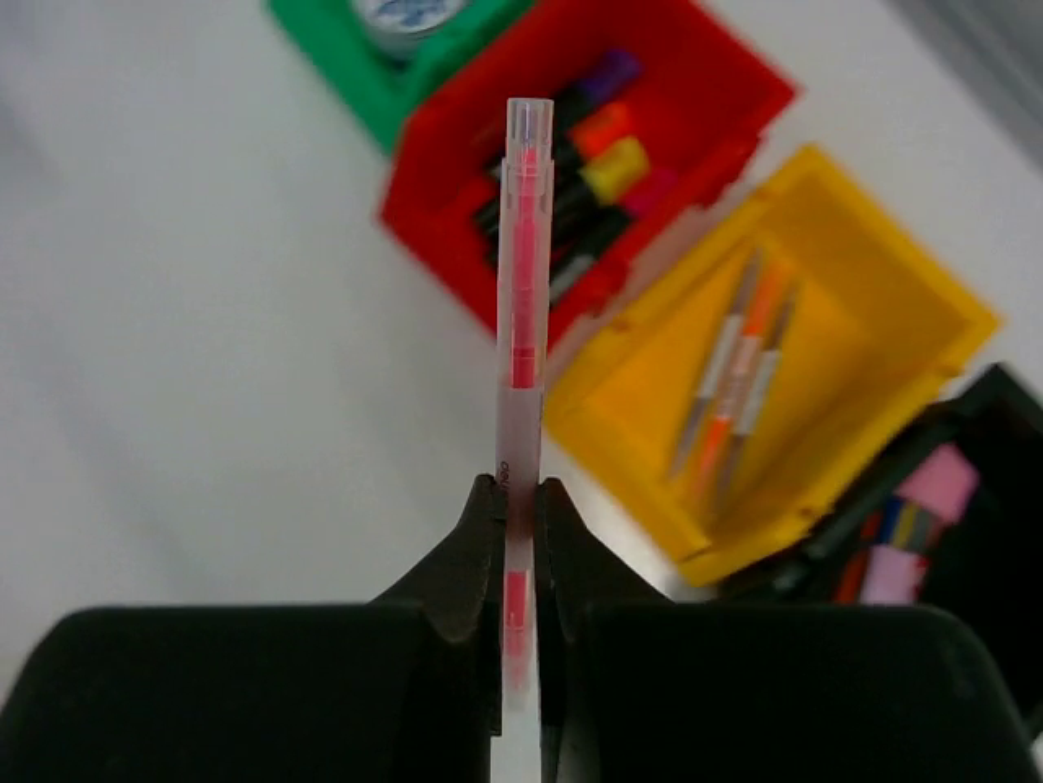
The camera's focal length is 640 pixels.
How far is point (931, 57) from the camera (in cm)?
37.3
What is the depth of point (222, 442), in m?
0.36
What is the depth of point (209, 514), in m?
0.35
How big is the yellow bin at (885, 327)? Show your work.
True size ≈ 17.9 cm
Edge pixels: (628, 508), (903, 232)
Apparent size = √((903 - 628)² + (508 - 232)²) = 390 px
